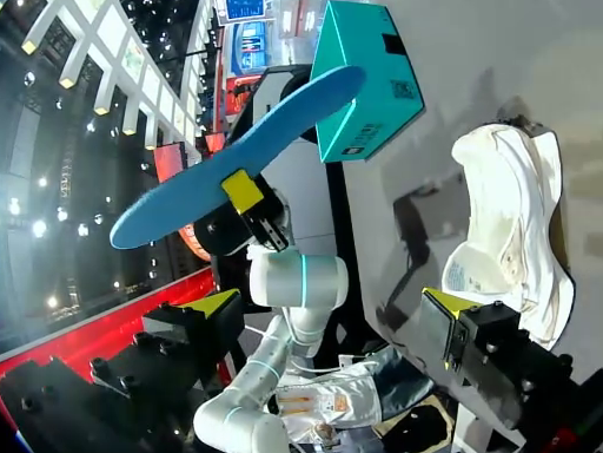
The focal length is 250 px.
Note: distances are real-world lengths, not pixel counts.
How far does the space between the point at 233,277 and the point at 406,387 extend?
7.069ft

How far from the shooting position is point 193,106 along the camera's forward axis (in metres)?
6.579

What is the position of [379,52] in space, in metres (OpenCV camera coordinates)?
(0.142, -0.333, 0.378)

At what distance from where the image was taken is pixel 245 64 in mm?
5994

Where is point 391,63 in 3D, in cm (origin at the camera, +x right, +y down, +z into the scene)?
(16.5, -31.0, 37.9)

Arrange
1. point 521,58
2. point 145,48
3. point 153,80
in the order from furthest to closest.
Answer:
point 153,80, point 145,48, point 521,58

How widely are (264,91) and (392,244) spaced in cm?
271.0

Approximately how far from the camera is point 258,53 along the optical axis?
5956 mm

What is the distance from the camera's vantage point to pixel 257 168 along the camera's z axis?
0.646ft

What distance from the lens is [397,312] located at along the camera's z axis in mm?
662

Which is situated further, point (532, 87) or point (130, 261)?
point (130, 261)

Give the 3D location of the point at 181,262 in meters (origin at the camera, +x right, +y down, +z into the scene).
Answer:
(-3.600, 1.120, 6.865)

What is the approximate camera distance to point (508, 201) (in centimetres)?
15.6

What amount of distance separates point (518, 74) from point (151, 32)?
8075 millimetres

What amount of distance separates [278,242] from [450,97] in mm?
341

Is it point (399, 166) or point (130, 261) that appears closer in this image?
point (399, 166)

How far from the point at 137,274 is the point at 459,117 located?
6876 mm

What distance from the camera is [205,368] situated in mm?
75

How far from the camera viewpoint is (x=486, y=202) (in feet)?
0.590

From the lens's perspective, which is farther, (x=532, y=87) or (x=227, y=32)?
(x=227, y=32)

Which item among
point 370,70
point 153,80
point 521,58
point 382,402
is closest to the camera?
point 521,58

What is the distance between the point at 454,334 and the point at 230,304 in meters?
0.089

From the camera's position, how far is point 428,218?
1.477ft
